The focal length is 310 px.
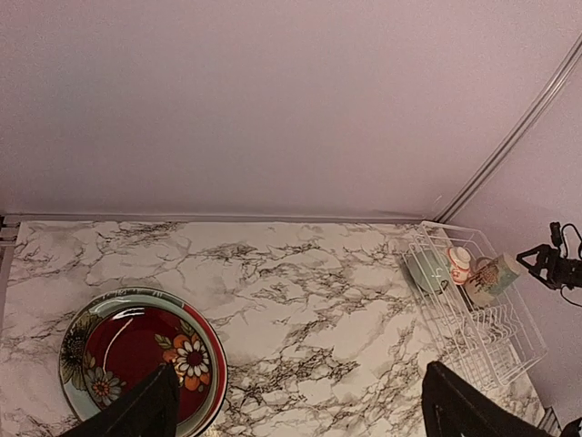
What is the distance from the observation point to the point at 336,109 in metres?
0.499

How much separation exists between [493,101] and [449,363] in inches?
24.51

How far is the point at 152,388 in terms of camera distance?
7.6 cm

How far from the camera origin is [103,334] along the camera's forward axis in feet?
1.001

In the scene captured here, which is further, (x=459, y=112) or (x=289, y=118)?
(x=459, y=112)

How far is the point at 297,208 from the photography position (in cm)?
66.6

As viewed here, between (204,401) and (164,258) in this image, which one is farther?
(164,258)

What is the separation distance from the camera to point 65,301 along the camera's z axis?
343mm

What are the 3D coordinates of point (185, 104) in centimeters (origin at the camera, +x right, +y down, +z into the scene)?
(-15.8, -17.2, 39.7)

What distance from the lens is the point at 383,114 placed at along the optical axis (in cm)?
54.1

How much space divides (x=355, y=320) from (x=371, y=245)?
22.3 centimetres

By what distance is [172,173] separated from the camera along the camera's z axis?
480 millimetres

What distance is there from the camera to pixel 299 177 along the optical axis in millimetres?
598

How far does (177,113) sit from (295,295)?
35.4 centimetres

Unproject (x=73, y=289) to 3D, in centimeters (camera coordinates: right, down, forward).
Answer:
(-32.6, 9.5, 36.0)

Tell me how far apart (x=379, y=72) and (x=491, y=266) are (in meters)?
0.541

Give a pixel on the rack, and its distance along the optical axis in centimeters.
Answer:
(497,339), 68.4 centimeters

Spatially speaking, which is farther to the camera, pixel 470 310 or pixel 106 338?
pixel 470 310
